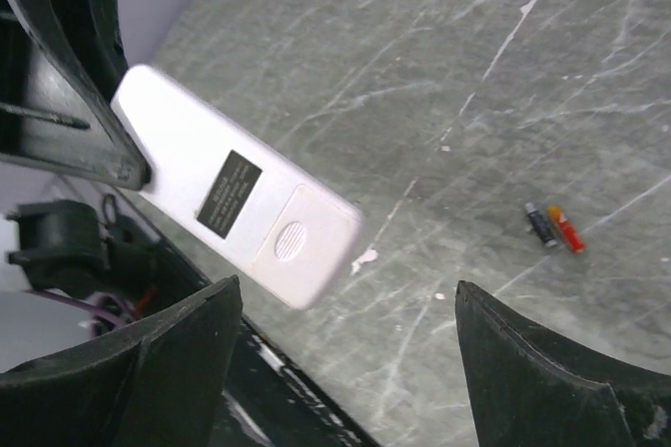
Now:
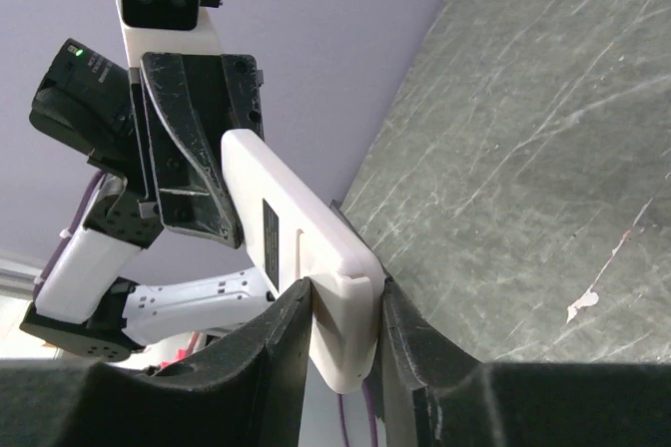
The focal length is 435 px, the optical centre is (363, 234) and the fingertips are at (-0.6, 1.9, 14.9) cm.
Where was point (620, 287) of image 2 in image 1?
[394, 245]
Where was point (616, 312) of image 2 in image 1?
[390, 265]
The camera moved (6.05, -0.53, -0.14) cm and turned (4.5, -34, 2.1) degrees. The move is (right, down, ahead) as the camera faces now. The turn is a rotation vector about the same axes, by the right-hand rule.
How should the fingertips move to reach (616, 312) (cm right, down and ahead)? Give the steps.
Match in image 1: (390, 265)
Lens distortion: small
Without the rotation = (390, 265) rotated by (-4.5, 34, -2.1) degrees = (702, 306)
Parallax in x = 702 − 616 = 86 px
Pixels from centre = 702 − 363 = 339 px
Depth = (focal length × move right − pixels from centre × move ahead) ÷ parallax = (435 × 6.05 − 339 × (-0.14)) ÷ 86 = (2631.75 − (-47.46)) ÷ 86 = 2679.21 ÷ 86 = 31.2 cm
Right of the camera ≈ 18.4 cm
Down from the camera ≈ 5.7 cm
Offset = (right, down, depth) − fingertips = (18.4, 5.7, 31.2) − (-0.6, 1.9, 14.9) = (19.0, 3.8, 16.3) cm
Between the fingers? no
